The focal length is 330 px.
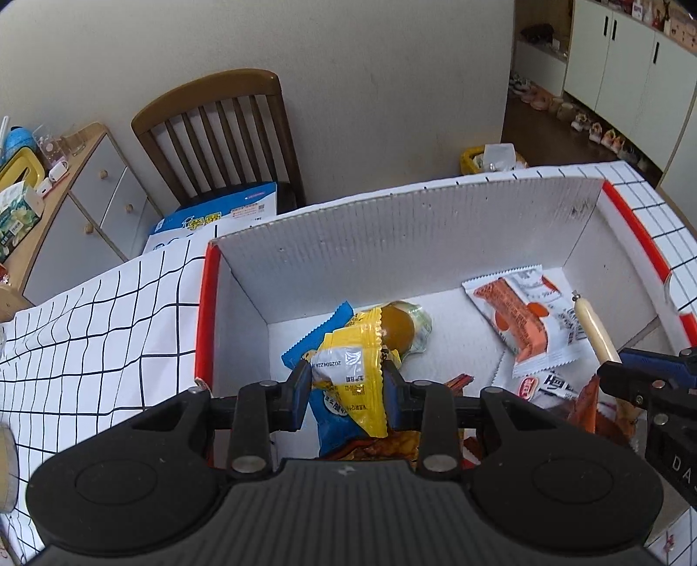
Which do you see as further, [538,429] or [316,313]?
[316,313]

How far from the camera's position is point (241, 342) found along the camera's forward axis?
188mm

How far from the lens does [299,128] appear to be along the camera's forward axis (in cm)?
87.2

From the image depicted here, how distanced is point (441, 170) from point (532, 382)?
1.10 metres

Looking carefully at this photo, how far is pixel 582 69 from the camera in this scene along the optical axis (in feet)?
4.31

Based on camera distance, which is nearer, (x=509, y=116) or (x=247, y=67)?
(x=247, y=67)

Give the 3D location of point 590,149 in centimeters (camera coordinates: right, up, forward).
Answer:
(156.5, 89.9, 147.8)

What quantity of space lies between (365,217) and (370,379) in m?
0.09

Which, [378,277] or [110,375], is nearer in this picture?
[378,277]

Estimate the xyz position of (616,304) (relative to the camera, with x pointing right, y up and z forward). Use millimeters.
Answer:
(200, -10, 178)

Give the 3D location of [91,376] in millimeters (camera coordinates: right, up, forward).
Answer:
(-265, -90, 258)

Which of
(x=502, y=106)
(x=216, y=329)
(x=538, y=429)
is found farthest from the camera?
(x=502, y=106)

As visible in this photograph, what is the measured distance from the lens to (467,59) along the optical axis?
766 millimetres

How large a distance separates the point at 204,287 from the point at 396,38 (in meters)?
0.90

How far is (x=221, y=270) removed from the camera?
17.8cm

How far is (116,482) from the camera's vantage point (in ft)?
0.15

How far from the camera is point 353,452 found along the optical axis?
137 mm

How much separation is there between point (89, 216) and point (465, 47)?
111.8 centimetres

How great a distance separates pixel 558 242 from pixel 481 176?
0.10 metres

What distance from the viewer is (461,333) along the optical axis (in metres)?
0.23

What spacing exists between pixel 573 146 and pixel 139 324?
2233mm

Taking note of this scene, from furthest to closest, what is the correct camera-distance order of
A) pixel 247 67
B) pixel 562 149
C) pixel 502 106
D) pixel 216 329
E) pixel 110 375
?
pixel 562 149 → pixel 502 106 → pixel 247 67 → pixel 110 375 → pixel 216 329

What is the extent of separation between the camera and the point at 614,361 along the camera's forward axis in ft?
0.42
